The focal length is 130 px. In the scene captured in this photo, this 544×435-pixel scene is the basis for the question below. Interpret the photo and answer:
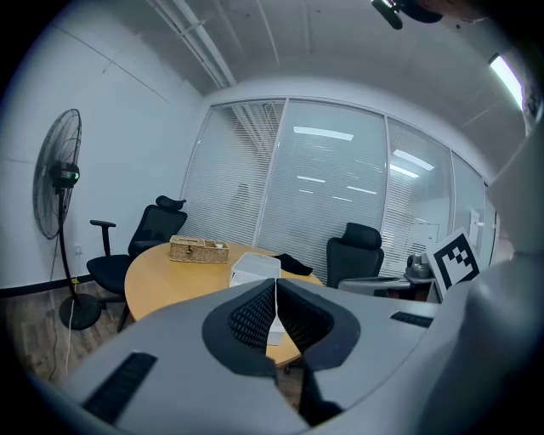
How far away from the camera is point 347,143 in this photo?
998 millimetres

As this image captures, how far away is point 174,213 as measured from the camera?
3.470ft

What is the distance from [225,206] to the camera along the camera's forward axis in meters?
1.219

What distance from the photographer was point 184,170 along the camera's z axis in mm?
1321

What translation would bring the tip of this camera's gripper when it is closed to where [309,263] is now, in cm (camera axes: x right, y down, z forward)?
(30.9, 34.9, 92.4)

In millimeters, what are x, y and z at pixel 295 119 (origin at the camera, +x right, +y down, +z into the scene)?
(231, -993, 1109)

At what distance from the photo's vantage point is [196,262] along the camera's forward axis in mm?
572

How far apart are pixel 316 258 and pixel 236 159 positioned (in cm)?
121.8

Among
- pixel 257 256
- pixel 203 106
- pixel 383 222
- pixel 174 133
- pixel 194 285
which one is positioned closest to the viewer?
pixel 194 285

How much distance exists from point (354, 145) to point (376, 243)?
885 mm

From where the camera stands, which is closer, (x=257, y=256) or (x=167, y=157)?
(x=257, y=256)

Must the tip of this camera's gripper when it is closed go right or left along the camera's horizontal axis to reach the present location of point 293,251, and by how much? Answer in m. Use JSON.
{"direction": "right", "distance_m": 0.173}

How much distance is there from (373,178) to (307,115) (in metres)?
0.891

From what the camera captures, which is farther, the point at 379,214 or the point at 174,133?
the point at 174,133

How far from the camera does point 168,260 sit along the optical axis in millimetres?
498

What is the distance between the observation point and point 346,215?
988 mm

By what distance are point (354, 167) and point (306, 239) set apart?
0.763 m

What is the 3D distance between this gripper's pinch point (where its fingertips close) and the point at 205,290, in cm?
44.1

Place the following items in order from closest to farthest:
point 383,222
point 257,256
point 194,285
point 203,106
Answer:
point 194,285
point 257,256
point 383,222
point 203,106

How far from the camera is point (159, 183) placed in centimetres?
109.9

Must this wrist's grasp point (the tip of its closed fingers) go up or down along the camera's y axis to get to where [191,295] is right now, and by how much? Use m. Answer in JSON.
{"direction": "down", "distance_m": 0.210}

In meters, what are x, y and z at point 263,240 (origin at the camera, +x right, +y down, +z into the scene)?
(-0.085, 0.216, 1.129)

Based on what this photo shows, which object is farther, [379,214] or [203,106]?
[203,106]

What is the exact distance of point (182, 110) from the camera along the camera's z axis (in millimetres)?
1083

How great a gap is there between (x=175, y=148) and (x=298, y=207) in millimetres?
1521

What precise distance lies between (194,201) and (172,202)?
0.834ft

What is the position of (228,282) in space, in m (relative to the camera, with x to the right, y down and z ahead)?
(-0.189, 0.280, 0.494)
